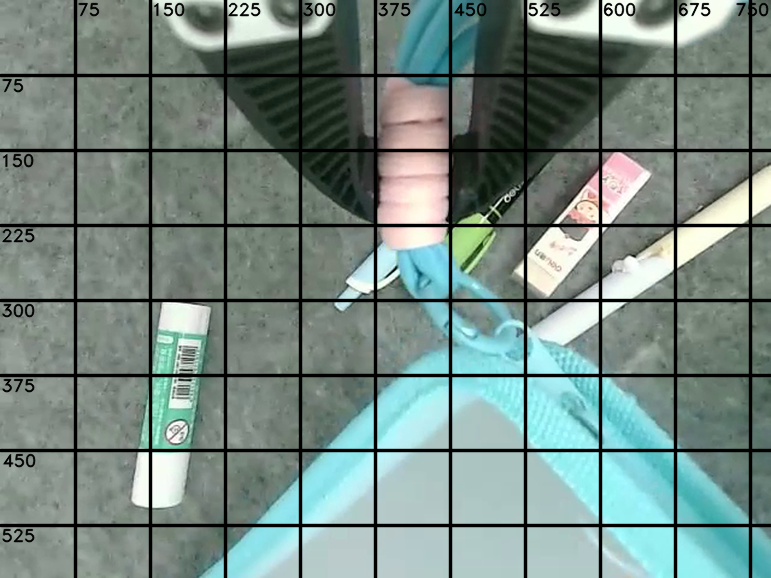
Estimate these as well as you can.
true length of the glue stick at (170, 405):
3in
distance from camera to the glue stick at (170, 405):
9in
